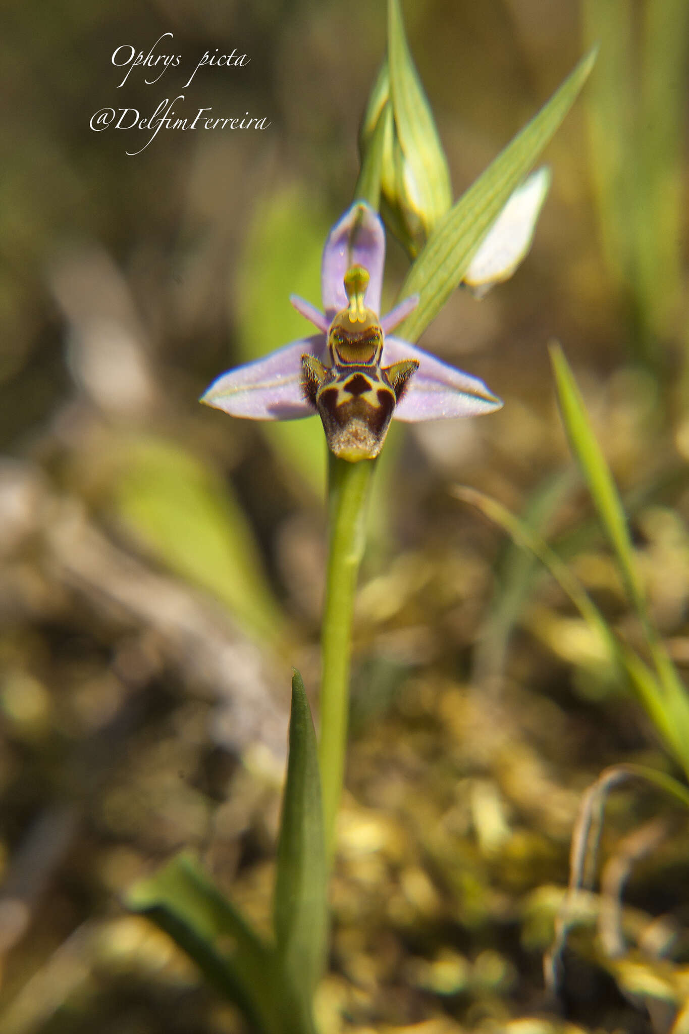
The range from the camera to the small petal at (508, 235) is 9 cm.
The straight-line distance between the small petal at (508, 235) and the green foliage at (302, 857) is 5 cm.
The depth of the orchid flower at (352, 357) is 8 cm.
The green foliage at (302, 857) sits 8 cm from the camera.
